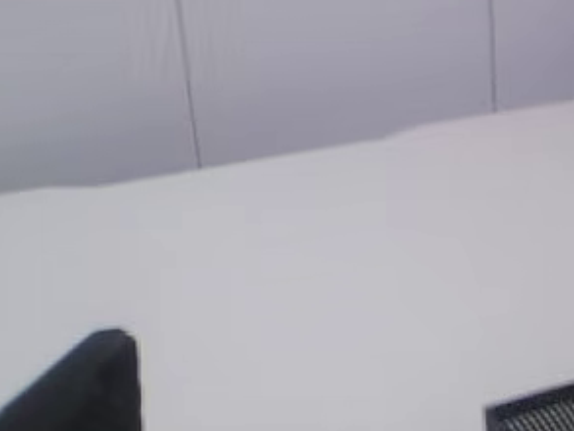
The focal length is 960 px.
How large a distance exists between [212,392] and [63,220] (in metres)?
0.352

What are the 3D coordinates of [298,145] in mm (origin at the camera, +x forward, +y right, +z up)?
(1012, 12, 73)

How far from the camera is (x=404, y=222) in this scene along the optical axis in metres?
0.833

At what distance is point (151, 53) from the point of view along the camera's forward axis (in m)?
0.937

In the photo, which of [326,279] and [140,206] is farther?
[140,206]

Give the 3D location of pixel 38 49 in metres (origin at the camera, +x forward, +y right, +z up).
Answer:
(0.910, -0.229, 0.154)

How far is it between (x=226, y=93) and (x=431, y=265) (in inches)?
12.78

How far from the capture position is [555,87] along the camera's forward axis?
42.01 inches

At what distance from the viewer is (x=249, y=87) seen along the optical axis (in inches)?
38.36

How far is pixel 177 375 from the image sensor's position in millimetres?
632

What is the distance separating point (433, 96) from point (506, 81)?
8.8 centimetres

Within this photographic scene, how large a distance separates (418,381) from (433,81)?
1.634ft

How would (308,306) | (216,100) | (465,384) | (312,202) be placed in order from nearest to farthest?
(465,384) < (308,306) < (312,202) < (216,100)

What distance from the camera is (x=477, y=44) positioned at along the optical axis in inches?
40.24

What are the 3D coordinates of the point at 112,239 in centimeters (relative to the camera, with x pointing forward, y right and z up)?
(85.1, -14.9, -2.0)

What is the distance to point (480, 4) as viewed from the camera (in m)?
1.007

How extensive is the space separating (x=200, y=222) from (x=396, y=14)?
0.309 metres

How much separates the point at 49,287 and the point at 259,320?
0.600ft

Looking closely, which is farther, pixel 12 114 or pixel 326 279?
pixel 12 114

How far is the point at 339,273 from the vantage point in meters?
0.750

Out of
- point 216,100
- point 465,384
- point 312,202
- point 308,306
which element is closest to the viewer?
point 465,384

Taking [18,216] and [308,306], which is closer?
[308,306]

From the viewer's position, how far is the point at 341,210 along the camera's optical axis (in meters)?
0.869
